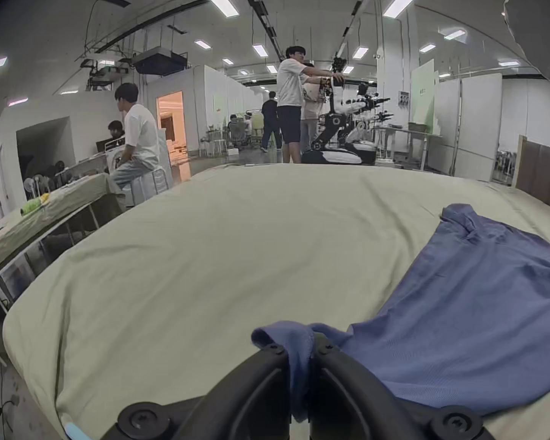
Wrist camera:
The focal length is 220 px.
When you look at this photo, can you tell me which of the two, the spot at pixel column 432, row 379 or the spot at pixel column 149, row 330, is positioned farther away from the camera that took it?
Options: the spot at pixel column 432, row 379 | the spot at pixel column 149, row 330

the spot at pixel column 149, row 330

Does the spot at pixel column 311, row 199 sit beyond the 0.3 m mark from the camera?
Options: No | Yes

Yes

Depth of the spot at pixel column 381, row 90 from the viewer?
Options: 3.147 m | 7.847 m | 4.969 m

4.969 m

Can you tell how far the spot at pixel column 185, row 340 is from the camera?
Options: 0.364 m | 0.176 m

0.176 m

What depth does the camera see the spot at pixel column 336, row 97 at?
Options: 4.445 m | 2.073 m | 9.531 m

2.073 m

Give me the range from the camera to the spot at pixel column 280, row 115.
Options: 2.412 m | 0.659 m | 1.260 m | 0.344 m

2.412 m

